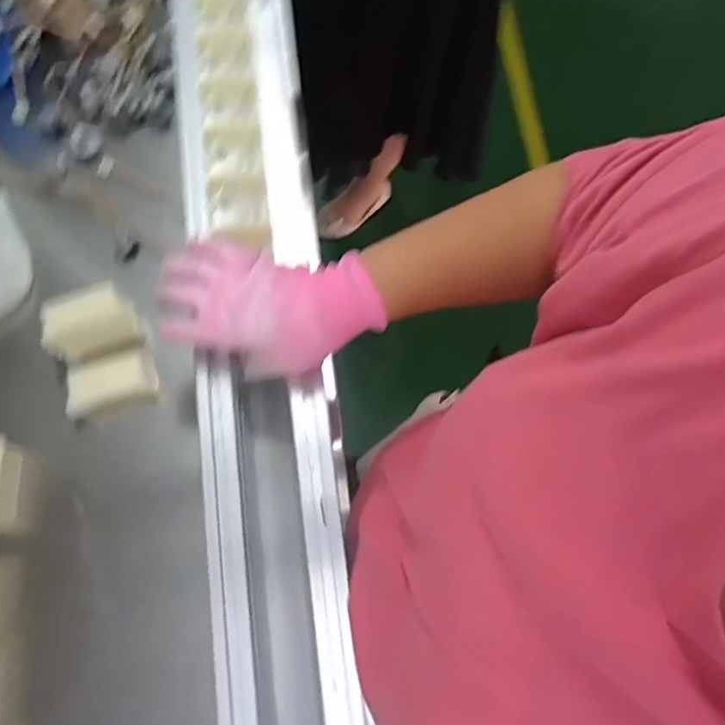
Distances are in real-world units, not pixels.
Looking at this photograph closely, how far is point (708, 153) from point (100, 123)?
24.49 inches

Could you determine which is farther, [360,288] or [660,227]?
[360,288]

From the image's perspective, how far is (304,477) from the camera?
0.41 metres

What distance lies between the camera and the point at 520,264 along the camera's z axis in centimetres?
39.0

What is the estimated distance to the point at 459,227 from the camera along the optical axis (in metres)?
0.39

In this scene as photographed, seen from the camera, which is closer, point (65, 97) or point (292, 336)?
point (292, 336)

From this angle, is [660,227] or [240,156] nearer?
[660,227]

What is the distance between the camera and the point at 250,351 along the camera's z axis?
1.324 ft

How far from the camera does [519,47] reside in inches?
58.67

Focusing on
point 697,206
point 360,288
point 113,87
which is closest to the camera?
point 697,206

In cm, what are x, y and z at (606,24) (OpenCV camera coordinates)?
(81.3, -113.0, 206.1)

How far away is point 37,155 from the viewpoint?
0.63 meters

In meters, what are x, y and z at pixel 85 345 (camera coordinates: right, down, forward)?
(-0.279, -0.015, 0.522)

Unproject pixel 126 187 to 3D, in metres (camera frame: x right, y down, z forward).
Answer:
(-0.270, -0.194, 0.616)

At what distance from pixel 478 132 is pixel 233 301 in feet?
4.33

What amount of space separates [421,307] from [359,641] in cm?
24.1

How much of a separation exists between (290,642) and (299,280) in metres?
0.35

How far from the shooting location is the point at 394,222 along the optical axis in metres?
1.62

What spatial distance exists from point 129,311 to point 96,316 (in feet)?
0.11

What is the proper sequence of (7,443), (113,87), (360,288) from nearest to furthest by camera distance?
1. (360,288)
2. (7,443)
3. (113,87)

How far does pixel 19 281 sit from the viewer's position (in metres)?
0.55

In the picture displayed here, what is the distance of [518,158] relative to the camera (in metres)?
1.66

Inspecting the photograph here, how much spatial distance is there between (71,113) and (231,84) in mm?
251
